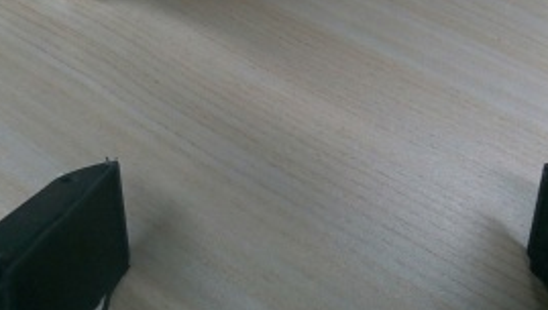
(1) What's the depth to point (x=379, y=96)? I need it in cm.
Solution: 11.6 cm.
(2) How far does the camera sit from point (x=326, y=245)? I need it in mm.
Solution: 99 mm.
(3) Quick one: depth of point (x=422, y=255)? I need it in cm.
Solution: 9.7 cm.
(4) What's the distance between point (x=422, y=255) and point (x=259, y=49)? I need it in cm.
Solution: 6.9 cm.
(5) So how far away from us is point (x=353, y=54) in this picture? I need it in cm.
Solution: 12.3 cm.
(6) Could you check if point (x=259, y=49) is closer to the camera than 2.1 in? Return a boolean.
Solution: False
